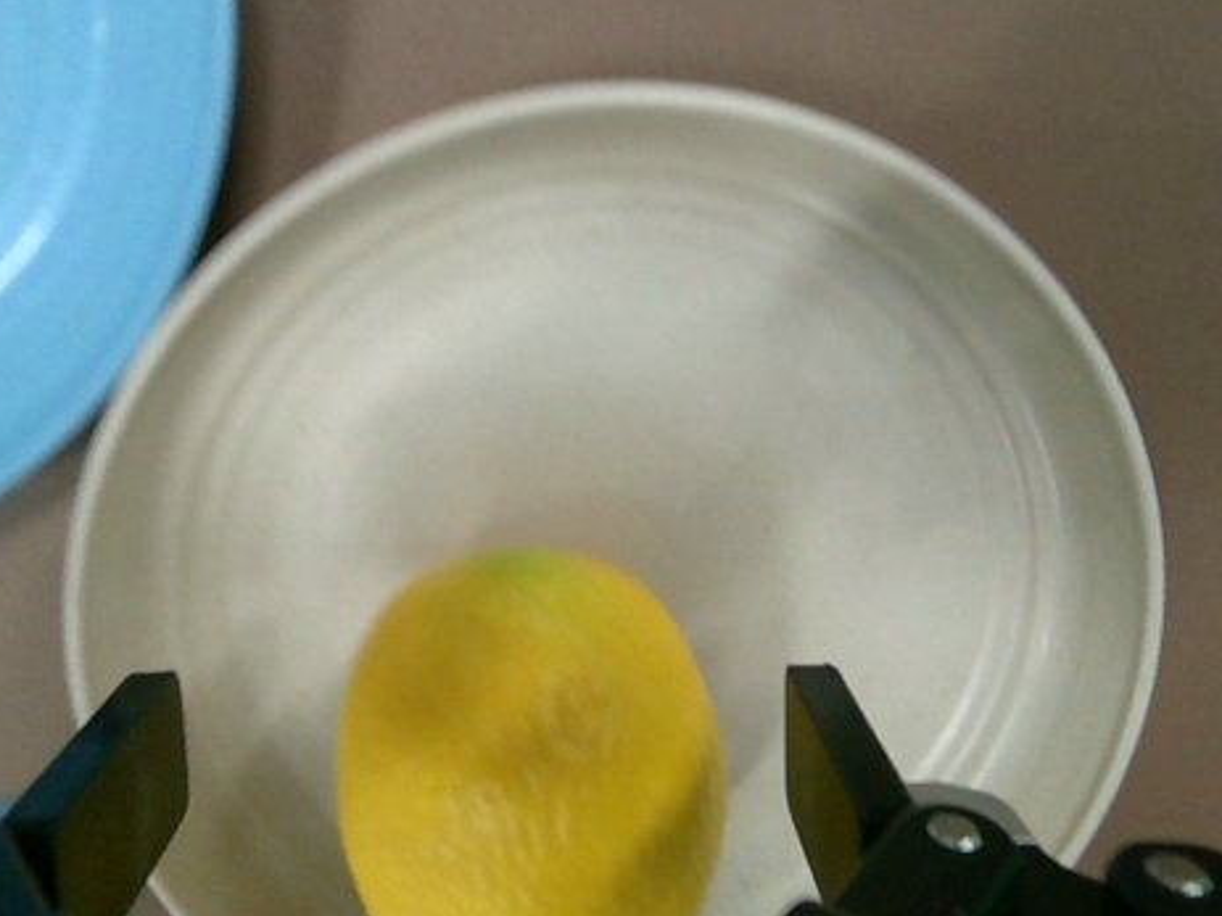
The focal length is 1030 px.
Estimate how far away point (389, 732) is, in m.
0.150
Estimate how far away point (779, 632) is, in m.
0.188
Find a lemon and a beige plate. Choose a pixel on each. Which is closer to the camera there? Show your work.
Lemon: at (531, 740), depth ≈ 14.6 cm
Beige plate: at (761, 333), depth ≈ 17.4 cm
Compare the depths: 14.6 < 17.4
Answer: lemon
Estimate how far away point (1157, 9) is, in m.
0.169
